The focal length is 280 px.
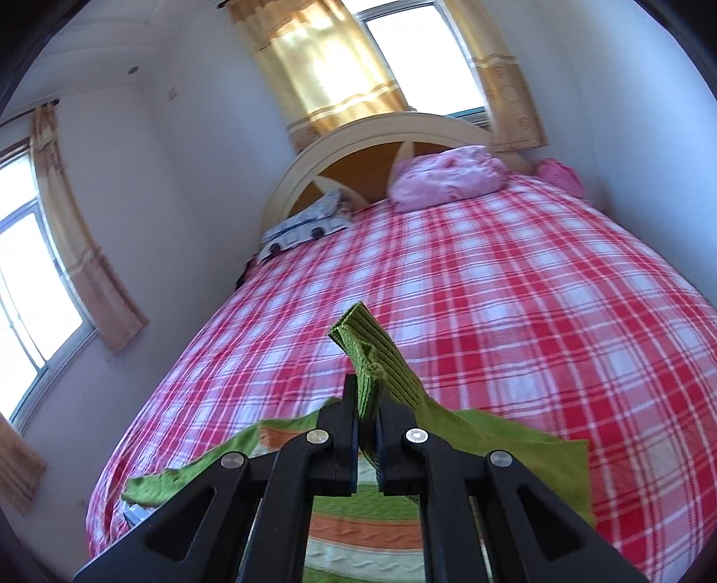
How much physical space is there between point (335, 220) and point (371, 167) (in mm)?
414

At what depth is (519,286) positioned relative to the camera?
1.559 feet

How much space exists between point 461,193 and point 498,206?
0.735 ft

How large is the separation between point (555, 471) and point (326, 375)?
1.354 feet

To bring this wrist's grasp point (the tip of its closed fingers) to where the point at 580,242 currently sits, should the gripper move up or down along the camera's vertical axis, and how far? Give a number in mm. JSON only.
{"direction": "up", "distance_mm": 194}

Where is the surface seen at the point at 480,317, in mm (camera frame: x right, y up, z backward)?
(214, -16, -456)

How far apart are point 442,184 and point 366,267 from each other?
23.20 inches

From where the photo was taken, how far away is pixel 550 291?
0.422 metres

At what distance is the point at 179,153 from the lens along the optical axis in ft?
5.270

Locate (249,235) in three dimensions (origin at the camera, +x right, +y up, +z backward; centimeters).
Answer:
(-85.0, 55.8, -193.2)

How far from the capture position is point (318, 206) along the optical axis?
4.729ft

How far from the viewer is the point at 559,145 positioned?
1091mm

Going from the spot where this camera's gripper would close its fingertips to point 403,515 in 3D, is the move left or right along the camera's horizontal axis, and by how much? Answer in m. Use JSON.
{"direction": "right", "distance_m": 0.046}

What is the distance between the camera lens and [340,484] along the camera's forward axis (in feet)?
0.217

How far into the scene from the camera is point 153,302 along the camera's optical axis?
4.757ft

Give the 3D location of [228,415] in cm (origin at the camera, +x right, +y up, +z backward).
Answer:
(-28.5, -23.2, -51.0)

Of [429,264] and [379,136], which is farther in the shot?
[379,136]

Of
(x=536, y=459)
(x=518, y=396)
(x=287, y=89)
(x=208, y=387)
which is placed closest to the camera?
(x=536, y=459)

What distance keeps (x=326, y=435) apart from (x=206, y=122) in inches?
90.41

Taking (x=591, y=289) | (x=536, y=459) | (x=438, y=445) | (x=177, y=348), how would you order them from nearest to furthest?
(x=438, y=445) < (x=536, y=459) < (x=591, y=289) < (x=177, y=348)

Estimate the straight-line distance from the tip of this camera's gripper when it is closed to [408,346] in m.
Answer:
0.359

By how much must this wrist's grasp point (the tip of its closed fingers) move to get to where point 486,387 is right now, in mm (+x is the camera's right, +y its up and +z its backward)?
(172, -73, -210)

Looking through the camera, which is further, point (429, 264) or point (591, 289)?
point (429, 264)

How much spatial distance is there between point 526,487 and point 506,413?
0.962 ft

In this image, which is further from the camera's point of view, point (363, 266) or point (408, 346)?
point (363, 266)

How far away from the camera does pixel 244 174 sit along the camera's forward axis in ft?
5.470

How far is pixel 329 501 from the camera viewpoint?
0.925 ft
